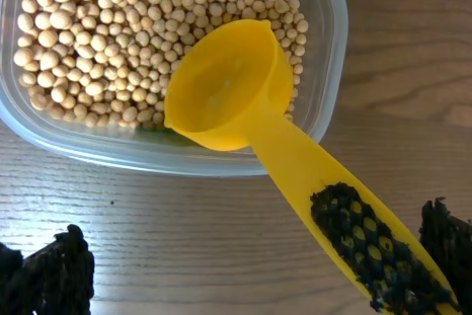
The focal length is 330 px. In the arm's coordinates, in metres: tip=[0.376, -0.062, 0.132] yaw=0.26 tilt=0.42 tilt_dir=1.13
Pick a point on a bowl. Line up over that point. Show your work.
Bowl: at (152, 151)
Going straight down, the gripper lands at: (186, 158)
Error right in the image ~ -0.024 m
Error up in the image ~ 0.018 m
Image right, in the arm's axes = (cos(yaw), sin(yaw)) = (cos(0.26), sin(0.26)) = (0.966, 0.257)
Image up, in the arm's axes = (-sin(yaw), cos(yaw)) = (-0.257, 0.966)
Move = error right * image right + error up * image up = -0.024 * (0.966, 0.257) + 0.018 * (-0.257, 0.966) = (-0.028, 0.011) m
Target = tip + move = (0.376, -0.062) + (-0.028, 0.011) = (0.348, -0.051) m
Distance to move = sqrt((-0.028)**2 + 0.011**2) = 0.030 m
Lined up to begin with (within 0.02 m)? 0.030 >= 0.02, so no
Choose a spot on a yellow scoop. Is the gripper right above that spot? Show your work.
Yellow scoop: at (216, 72)
Going straight down, the gripper lands at: (186, 158)
Error right in the image ~ 0.006 m
Error up in the image ~ 0.055 m
Image right, in the arm's axes = (cos(yaw), sin(yaw)) = (cos(0.26), sin(0.26)) = (0.966, 0.257)
Image up, in the arm's axes = (-sin(yaw), cos(yaw)) = (-0.257, 0.966)
Move = error right * image right + error up * image up = 0.006 * (0.966, 0.257) + 0.055 * (-0.257, 0.966) = (-0.008, 0.055) m
Target = tip + move = (0.376, -0.062) + (-0.008, 0.055) = (0.368, -0.007) m
Distance to move = sqrt((-0.008)**2 + 0.055**2) = 0.056 m
Lined up (within 0.02 m)? 0.056 >= 0.02, so no
